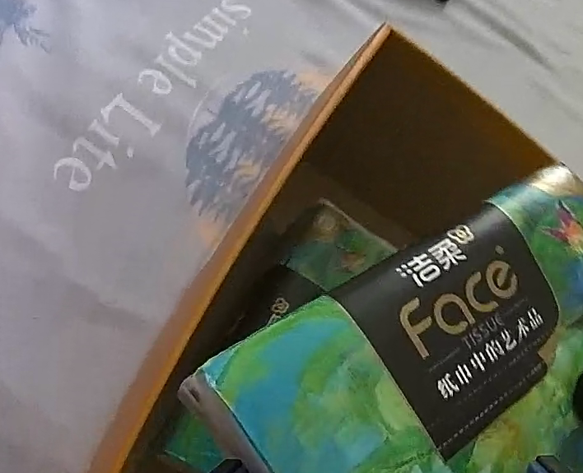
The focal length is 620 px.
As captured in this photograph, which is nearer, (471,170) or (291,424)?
(291,424)

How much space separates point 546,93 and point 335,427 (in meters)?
0.43

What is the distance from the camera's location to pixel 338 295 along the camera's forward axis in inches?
5.31

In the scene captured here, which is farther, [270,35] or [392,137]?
[270,35]

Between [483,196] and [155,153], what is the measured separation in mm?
162

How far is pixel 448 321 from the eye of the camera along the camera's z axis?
5.44 inches

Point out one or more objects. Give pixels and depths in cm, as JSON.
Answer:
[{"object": "tilted tissue pack", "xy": [433, 424], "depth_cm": 12.8}]

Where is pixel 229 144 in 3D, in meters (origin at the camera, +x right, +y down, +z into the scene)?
(-0.033, -0.049, 0.323)

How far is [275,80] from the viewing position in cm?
35.5

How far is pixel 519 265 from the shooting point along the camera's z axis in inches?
5.91

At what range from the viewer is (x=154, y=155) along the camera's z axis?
0.995 ft

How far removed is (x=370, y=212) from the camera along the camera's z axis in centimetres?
32.8

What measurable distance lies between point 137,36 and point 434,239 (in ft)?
0.81

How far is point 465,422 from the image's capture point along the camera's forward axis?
131mm

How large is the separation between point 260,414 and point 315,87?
0.28 m

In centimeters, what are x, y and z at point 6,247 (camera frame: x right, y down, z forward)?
(-12.9, 0.1, 25.8)

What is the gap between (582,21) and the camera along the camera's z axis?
0.55 m

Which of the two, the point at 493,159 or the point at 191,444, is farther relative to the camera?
the point at 493,159
